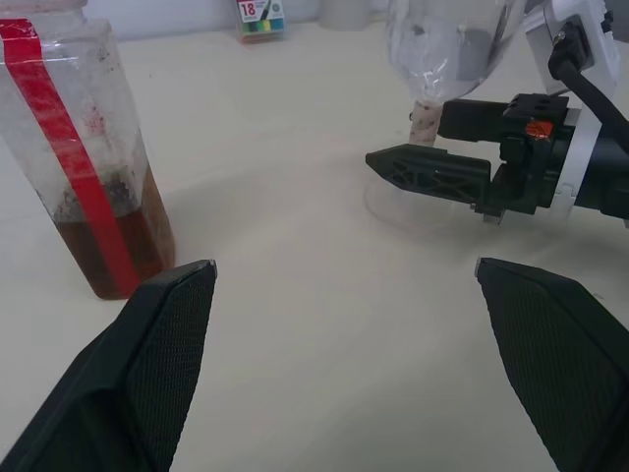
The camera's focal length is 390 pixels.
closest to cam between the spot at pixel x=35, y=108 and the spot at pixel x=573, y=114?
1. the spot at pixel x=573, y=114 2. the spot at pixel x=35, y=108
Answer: 2
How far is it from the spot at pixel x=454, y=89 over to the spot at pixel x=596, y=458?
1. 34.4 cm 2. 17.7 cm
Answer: 2
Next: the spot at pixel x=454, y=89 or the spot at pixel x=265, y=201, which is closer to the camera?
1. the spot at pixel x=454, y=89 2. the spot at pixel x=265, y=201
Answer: 1
